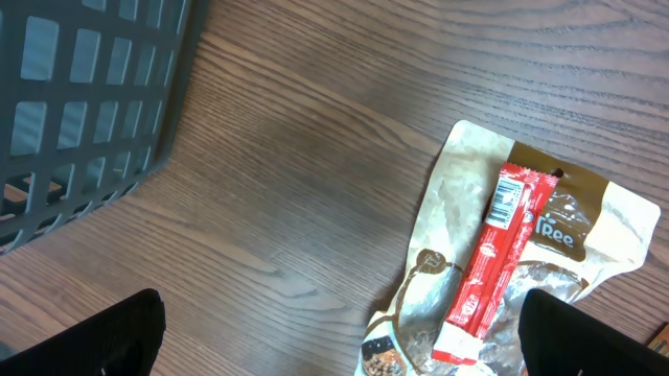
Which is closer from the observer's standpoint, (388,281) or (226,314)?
(388,281)

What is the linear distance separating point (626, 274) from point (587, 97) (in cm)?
13.5

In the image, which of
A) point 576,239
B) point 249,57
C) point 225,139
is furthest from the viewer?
point 225,139

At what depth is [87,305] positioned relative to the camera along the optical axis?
1.208ft

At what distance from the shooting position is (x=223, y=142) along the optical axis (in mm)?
292

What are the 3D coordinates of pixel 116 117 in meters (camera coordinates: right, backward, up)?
(-0.132, -0.203, 0.043)

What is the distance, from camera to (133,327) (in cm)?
8.3

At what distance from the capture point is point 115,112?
20.0 centimetres

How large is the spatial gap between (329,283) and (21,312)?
0.375 meters

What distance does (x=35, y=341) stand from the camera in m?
0.397

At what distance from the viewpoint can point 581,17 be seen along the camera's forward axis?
222mm

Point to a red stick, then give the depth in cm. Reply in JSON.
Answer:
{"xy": [497, 256], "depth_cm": 22.9}

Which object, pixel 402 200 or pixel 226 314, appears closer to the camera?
pixel 402 200

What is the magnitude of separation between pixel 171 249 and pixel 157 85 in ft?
0.546

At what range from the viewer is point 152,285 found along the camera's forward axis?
0.344m

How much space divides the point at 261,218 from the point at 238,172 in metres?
0.045

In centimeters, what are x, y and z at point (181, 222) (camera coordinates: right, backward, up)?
(-14.6, -31.9, -3.2)

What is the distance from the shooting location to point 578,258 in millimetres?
225
